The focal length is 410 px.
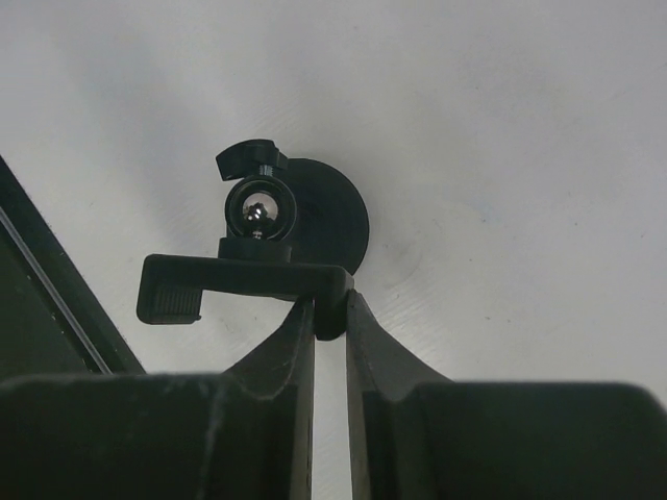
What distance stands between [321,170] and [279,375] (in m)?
0.25

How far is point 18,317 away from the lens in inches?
13.33

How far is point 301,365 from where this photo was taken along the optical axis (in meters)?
0.09

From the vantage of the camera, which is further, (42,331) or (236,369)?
(42,331)

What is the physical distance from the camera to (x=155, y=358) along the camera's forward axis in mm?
336

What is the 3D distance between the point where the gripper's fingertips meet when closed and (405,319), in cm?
18.6

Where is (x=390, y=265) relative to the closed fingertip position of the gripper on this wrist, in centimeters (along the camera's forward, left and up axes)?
(17.4, -4.5, 1.0)

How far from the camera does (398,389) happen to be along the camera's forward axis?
2.72 inches

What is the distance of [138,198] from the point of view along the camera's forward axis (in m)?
0.34

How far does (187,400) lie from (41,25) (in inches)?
17.14

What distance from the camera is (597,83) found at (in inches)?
12.31

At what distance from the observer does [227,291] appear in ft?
0.45

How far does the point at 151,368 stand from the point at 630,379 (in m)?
0.38

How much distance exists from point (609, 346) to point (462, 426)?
354 millimetres

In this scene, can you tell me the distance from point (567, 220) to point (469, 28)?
0.17 m

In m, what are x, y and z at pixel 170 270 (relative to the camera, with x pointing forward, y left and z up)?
(0.139, 0.056, -0.005)

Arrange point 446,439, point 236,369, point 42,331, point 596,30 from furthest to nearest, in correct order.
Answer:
1. point 42,331
2. point 596,30
3. point 236,369
4. point 446,439

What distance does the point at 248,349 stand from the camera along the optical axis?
0.33m

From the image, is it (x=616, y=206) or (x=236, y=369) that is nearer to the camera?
(x=236, y=369)

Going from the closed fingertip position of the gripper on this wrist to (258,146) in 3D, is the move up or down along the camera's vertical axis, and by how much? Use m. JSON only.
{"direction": "up", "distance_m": 0.059}

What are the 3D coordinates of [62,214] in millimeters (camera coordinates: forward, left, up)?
(339, 229, 35)

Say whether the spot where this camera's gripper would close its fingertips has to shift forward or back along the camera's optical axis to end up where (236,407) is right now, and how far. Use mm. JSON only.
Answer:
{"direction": "back", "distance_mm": 108}

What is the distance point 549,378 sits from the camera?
317mm

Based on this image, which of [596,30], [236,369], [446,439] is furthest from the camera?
[596,30]

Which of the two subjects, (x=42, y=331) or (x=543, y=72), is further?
(x=42, y=331)

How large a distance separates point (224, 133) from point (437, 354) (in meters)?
0.25

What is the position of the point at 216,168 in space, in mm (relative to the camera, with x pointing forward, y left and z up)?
(330, 96, 71)
